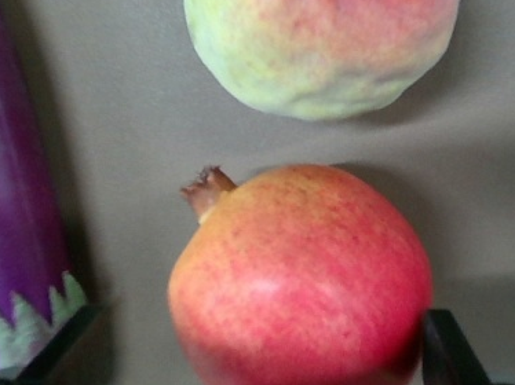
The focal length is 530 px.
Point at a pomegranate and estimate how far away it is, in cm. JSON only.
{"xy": [300, 279], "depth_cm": 13.1}
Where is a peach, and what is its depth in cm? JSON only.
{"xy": [317, 28], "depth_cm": 12.3}
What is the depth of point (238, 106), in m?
0.202
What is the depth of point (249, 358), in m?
0.133
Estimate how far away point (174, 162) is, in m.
0.210
